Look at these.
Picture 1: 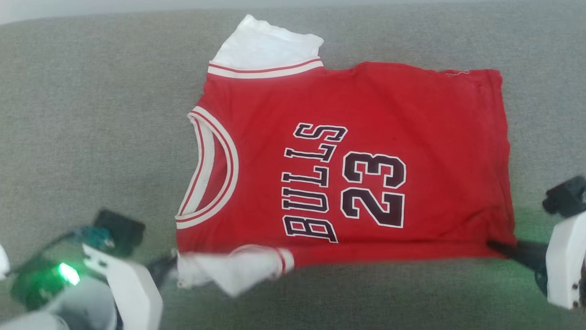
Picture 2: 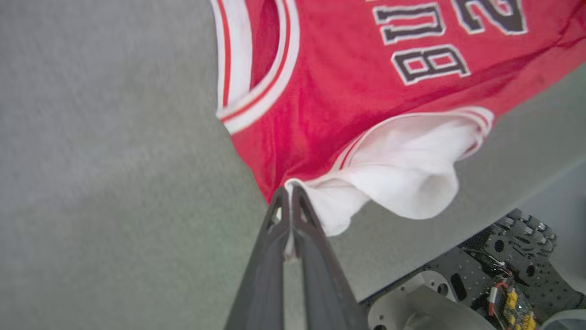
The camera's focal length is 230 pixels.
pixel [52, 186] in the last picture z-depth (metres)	0.175
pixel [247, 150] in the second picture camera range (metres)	0.168
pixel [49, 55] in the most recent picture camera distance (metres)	0.191
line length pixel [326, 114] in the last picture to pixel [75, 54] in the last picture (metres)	0.225
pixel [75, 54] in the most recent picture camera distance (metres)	0.191
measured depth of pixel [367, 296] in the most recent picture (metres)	0.191
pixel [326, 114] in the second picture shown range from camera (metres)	0.171
